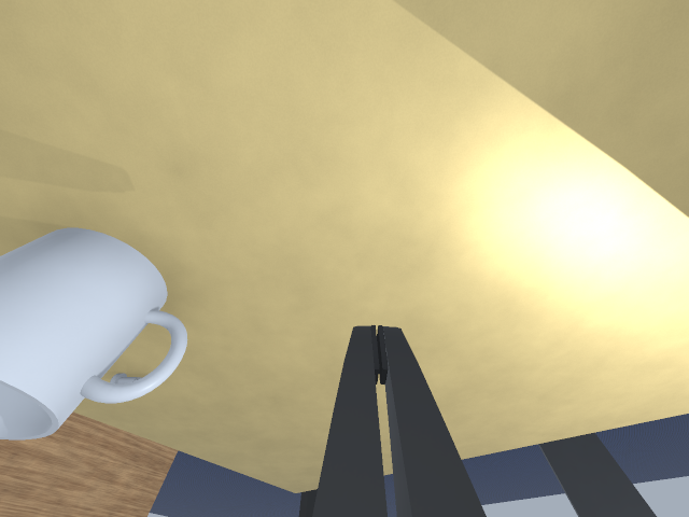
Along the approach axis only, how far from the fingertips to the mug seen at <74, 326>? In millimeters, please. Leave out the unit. 15
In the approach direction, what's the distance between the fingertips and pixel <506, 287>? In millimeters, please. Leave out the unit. 87
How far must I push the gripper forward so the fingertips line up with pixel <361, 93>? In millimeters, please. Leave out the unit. 81
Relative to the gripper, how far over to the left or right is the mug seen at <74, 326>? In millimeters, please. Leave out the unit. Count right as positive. -161
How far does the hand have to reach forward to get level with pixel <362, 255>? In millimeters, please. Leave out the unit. 83
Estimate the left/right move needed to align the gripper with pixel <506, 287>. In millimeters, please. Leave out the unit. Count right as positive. 116
